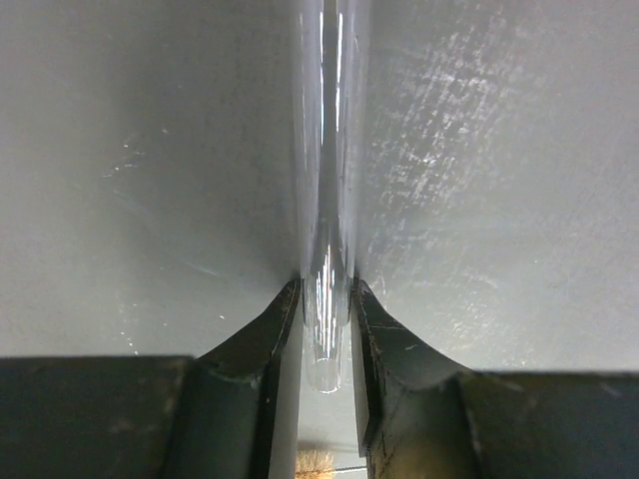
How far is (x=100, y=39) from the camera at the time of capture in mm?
93

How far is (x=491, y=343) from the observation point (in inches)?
7.10

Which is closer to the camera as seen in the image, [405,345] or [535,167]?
[405,345]

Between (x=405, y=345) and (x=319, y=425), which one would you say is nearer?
(x=405, y=345)

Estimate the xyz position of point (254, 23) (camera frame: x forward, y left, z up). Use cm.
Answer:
(9.3, 1.7, 5.2)

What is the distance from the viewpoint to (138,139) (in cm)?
10.9

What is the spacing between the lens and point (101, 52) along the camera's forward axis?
3.72 inches

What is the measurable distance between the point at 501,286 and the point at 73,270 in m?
0.162

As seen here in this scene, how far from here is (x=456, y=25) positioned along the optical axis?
9.5cm

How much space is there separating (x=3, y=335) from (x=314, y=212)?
5.50 inches

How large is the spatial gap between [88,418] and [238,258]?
0.357ft

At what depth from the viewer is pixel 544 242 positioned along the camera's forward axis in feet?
0.468

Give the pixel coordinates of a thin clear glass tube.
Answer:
(327, 150)

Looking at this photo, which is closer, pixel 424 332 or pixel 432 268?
pixel 432 268

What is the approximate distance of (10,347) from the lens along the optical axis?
162 mm

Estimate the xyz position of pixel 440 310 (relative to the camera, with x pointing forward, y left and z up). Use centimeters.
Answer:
(16.3, -4.9, -3.0)

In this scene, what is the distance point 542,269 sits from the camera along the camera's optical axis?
0.151 metres

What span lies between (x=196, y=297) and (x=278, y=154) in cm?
6.9
